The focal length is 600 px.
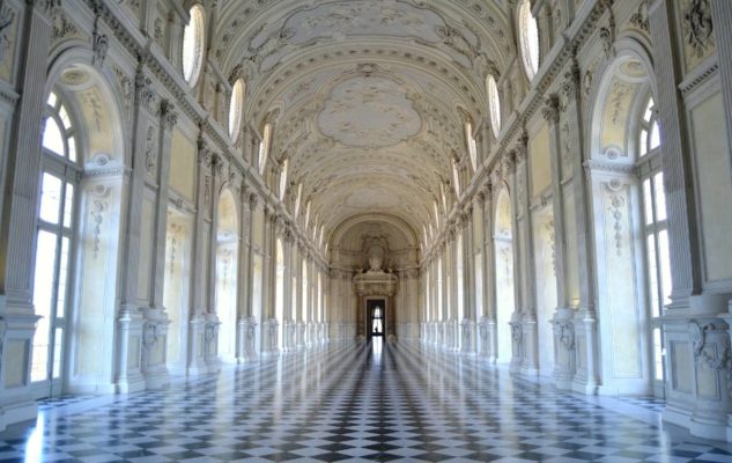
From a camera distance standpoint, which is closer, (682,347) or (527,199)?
(682,347)

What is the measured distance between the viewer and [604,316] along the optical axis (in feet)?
34.9

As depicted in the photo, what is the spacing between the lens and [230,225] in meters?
20.1

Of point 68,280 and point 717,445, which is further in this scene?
point 68,280

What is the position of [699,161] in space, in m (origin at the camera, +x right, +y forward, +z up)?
(4.04, 7.22, 0.85)

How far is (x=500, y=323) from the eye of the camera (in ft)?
63.8

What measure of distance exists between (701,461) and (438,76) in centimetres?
1938

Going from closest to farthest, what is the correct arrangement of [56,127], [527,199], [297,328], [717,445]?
[717,445], [56,127], [527,199], [297,328]

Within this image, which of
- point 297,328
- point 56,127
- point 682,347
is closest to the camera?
point 682,347

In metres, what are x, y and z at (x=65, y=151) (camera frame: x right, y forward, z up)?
(-5.54, 10.96, 1.48)

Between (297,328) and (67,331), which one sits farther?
(297,328)

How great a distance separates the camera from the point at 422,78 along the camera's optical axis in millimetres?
23922

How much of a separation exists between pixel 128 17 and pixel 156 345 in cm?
652

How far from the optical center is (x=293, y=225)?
106ft

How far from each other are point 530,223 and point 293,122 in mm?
14646

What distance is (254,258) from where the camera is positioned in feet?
77.2

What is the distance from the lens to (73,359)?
10.7 metres

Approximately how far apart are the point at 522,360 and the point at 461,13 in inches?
406

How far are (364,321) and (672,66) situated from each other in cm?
4686

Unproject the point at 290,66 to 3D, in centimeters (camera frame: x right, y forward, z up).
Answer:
(-282, 2230, 617)

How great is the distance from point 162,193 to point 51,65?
4.53 meters

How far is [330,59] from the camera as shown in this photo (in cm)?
2295

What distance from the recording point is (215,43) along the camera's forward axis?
16.7 meters
